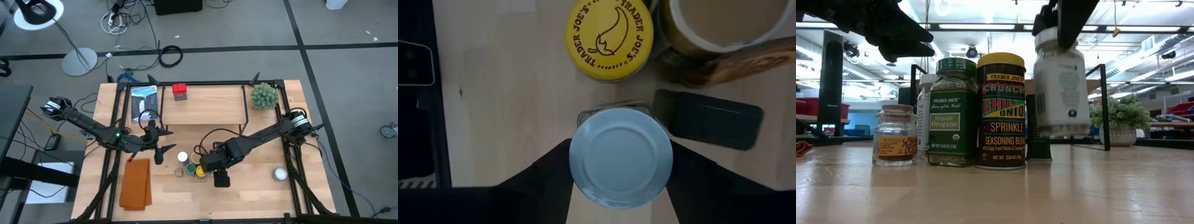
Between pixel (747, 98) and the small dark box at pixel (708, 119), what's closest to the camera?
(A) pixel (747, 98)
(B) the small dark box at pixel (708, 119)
B

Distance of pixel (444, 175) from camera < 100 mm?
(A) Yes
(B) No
B

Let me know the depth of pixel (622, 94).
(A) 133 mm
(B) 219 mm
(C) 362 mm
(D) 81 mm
B

